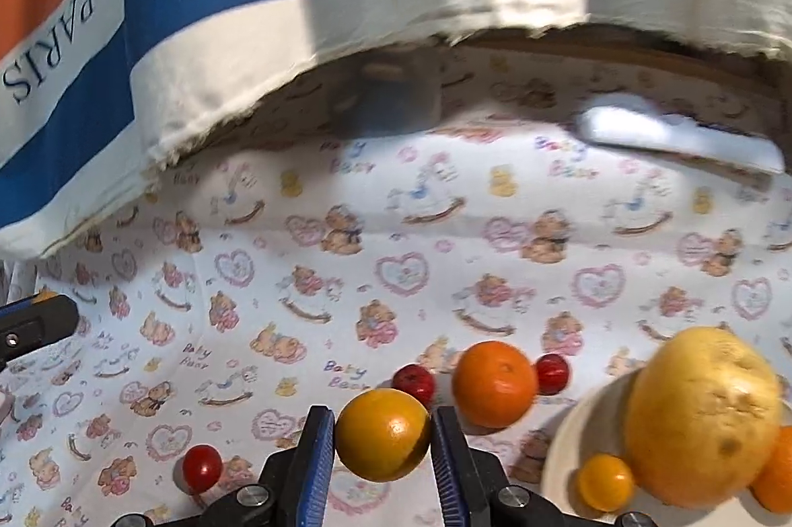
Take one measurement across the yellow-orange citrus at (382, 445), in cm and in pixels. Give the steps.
Real span ≈ 2.8 cm
Edge pixels: (382, 388), (382, 482)
Apparent span = 482 − 388 = 94 px
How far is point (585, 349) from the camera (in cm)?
25.9
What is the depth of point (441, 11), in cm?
13.8
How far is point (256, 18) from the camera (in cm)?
14.6
